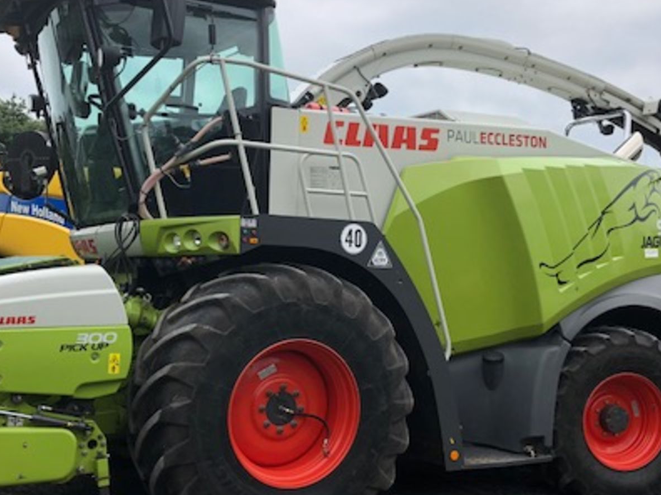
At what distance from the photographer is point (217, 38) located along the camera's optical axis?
5.33 m

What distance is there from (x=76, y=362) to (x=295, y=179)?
5.36ft

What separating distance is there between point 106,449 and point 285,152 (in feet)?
6.04

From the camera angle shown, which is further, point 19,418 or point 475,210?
point 475,210

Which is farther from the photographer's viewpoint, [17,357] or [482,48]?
[482,48]

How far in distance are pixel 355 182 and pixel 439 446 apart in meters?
1.51

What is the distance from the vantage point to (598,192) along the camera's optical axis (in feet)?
19.2

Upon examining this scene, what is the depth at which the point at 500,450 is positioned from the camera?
525 centimetres

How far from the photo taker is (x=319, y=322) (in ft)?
14.4

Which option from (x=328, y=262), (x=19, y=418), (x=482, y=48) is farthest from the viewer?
(x=482, y=48)

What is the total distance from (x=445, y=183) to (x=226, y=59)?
4.86ft

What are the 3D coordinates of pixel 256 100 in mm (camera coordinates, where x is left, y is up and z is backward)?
(419, 826, -5219)

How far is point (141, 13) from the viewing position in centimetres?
487

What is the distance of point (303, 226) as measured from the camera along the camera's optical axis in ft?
15.0

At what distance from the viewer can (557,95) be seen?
26.3ft

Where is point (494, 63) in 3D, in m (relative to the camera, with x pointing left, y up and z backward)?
(-1.36, 1.53, -7.74)

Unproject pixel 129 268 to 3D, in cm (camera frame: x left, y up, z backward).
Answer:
(110, -12, -505)

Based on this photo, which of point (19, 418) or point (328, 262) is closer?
point (19, 418)

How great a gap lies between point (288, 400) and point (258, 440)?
0.24 meters

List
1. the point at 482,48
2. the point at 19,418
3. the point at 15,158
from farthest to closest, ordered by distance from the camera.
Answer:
the point at 482,48, the point at 15,158, the point at 19,418

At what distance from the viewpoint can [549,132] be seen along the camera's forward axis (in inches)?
236

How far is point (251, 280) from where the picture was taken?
4332 millimetres

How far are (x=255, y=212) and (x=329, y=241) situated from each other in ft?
1.34
